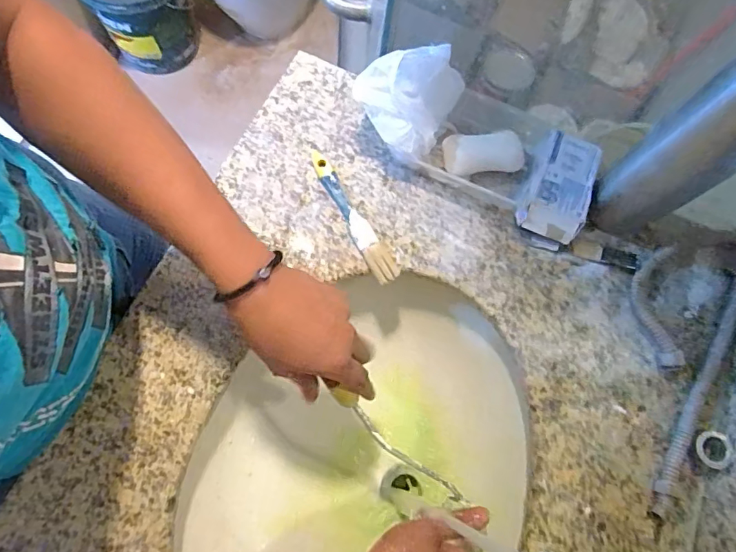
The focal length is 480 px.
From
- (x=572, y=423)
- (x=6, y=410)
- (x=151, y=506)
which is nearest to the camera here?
(x=6, y=410)

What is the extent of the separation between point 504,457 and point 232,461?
0.32m

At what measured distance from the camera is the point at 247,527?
536mm

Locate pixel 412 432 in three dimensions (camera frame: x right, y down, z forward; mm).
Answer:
(55, 195, 608)

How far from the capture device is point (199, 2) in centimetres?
156.4

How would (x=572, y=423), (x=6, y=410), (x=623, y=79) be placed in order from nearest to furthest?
(x=6, y=410)
(x=572, y=423)
(x=623, y=79)

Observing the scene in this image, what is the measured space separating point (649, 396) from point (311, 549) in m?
0.40

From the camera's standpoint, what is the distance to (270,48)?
5.381 ft

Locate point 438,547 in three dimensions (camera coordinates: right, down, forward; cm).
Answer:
(6.6, 25.4, 45.9)

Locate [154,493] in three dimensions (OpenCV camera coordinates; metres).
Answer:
(-0.198, 0.201, 0.447)

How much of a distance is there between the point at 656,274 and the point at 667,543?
0.27 meters

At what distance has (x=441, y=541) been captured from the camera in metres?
0.46

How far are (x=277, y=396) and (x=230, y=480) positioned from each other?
0.10m

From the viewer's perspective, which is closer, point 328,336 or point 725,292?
point 328,336

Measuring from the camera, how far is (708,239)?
0.56 m

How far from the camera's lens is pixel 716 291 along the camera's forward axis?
1.776ft

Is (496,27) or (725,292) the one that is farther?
(496,27)

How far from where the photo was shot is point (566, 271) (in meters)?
0.54

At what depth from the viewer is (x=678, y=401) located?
50.1 cm

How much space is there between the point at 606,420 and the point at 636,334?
10.0 centimetres

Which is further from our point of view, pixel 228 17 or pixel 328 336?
pixel 228 17

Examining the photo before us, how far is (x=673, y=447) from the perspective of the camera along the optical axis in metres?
0.49

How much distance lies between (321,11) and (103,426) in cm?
146.0
